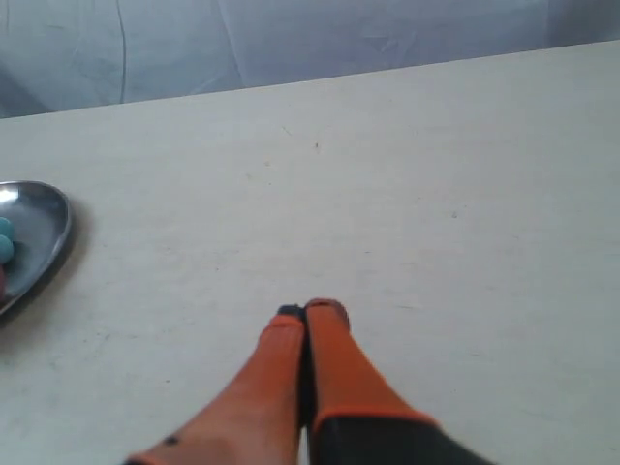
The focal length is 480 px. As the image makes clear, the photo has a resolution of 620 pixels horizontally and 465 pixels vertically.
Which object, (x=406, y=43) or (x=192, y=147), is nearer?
(x=192, y=147)

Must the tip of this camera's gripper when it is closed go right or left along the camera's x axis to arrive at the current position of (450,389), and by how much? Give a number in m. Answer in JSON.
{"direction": "right", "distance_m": 0.082}

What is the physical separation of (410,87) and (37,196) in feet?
1.42

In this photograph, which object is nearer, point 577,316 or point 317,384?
point 317,384

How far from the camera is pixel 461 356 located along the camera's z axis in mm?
289

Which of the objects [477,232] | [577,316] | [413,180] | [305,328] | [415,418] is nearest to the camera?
[415,418]

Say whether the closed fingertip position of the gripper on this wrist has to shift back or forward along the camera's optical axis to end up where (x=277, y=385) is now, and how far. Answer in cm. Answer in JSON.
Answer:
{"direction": "back", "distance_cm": 4.0}

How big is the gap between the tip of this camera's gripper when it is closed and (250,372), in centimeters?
3.8

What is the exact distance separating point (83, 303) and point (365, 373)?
14.15 inches

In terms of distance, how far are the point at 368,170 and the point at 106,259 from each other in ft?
0.83

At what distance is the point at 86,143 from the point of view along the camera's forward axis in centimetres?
61.7

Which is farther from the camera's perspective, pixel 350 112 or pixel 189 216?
pixel 350 112

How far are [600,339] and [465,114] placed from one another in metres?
0.28

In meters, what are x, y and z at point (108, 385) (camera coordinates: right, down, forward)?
(-0.133, 0.115, 0.321)

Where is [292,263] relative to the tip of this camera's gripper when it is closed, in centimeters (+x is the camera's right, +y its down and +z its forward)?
(-1.3, 0.8, 25.8)

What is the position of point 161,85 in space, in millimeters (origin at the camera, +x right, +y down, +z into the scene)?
(-254, -218, 827)

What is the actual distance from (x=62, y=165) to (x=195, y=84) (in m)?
0.30

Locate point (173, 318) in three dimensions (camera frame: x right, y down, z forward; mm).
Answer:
(-100, 79, 356)

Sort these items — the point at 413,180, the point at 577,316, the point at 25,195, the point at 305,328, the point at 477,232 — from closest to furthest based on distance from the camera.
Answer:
the point at 305,328 → the point at 577,316 → the point at 477,232 → the point at 413,180 → the point at 25,195

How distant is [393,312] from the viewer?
32.3cm

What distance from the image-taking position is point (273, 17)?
72.5cm

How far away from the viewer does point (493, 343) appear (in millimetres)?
292

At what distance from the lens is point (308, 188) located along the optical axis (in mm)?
453

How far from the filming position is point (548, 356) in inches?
10.98

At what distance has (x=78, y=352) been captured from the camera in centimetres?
34.7

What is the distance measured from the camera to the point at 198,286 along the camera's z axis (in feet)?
1.24

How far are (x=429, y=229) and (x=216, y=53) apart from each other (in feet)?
1.76
